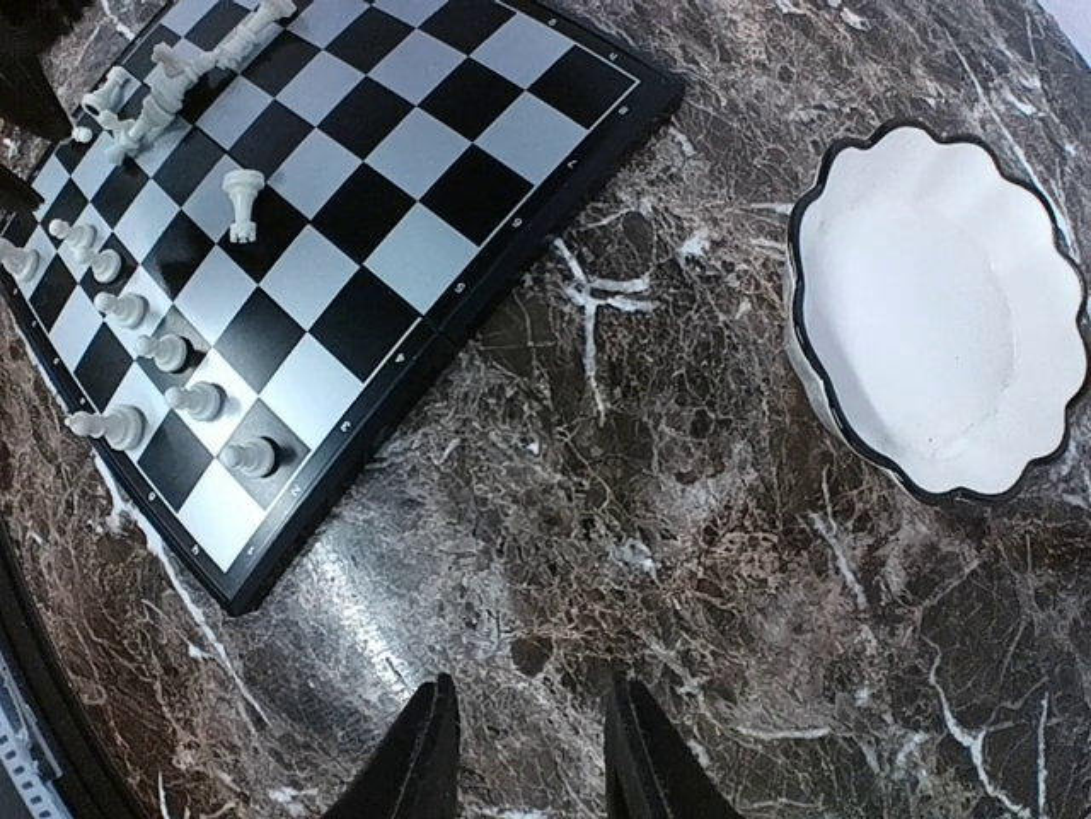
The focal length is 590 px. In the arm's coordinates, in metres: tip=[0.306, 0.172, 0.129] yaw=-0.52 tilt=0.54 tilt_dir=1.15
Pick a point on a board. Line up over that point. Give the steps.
Board: pixel (427, 135)
Going straight down, the gripper lands at: (552, 580)
Error right in the image ≈ -0.046 m
Error up in the image ≈ 0.171 m
Image right, in the arm's axes = (cos(yaw), sin(yaw)) = (cos(-0.52), sin(-0.52)) = (0.868, -0.497)
Image up, in the arm's axes = (-sin(yaw), cos(yaw)) = (0.497, 0.868)
Move = error right * image right + error up * image up = -0.046 * (0.868, -0.497) + 0.171 * (0.497, 0.868) = (0.045, 0.171) m
Target = tip + move = (0.306, 0.172) + (0.045, 0.171) = (0.351, 0.343) m
Length of the move = sqrt(0.045^2 + 0.171^2) = 0.177 m
Lined up to begin with (within 0.02 m)? 0.177 >= 0.02, so no
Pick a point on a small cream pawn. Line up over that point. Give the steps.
Small cream pawn: pixel (123, 422)
Going straight down, the gripper lands at: (552, 580)
Error right in the image ≈ -0.177 m
Error up in the image ≈ 0.059 m
Image right, in the arm's axes = (cos(yaw), sin(yaw)) = (cos(-0.52), sin(-0.52)) = (0.868, -0.497)
Image up, in the arm's axes = (-sin(yaw), cos(yaw)) = (0.497, 0.868)
Move = error right * image right + error up * image up = -0.177 * (0.868, -0.497) + 0.059 * (0.497, 0.868) = (-0.124, 0.139) m
Target = tip + move = (0.306, 0.172) + (-0.124, 0.139) = (0.182, 0.311) m
Length of the move = sqrt((-0.124)^2 + 0.139^2) = 0.186 m
Lined up to begin with (within 0.02 m)? 0.186 >= 0.02, so no
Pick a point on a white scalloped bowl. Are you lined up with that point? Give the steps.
White scalloped bowl: pixel (938, 350)
Going straight down, the gripper lands at: (552, 580)
Error right in the image ≈ 0.158 m
Error up in the image ≈ 0.084 m
Image right, in the arm's axes = (cos(yaw), sin(yaw)) = (cos(-0.52), sin(-0.52)) = (0.868, -0.497)
Image up, in the arm's axes = (-sin(yaw), cos(yaw)) = (0.497, 0.868)
Move = error right * image right + error up * image up = 0.158 * (0.868, -0.497) + 0.084 * (0.497, 0.868) = (0.179, -0.006) m
Target = tip + move = (0.306, 0.172) + (0.179, -0.006) = (0.485, 0.166) m
Length of the move = sqrt(0.179^2 + (-0.006)^2) = 0.179 m
Lined up (within 0.02 m)? 0.179 >= 0.02, so no
